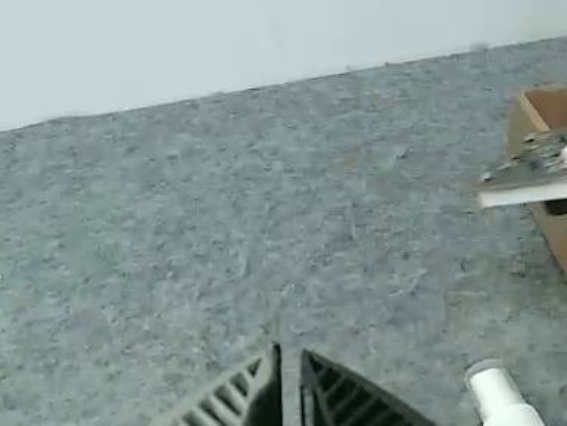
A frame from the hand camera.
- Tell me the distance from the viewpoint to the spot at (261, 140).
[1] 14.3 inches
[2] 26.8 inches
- [1] 14.3 inches
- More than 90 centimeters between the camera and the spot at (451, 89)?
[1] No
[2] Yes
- [1] No
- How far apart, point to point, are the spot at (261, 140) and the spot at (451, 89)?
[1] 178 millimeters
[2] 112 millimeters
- [2] 112 millimeters
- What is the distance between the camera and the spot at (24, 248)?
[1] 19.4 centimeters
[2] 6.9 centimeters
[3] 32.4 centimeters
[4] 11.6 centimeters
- [3] 32.4 centimeters
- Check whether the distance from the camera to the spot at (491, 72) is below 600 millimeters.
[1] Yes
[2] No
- [1] Yes
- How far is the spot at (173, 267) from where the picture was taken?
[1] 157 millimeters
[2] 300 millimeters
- [2] 300 millimeters
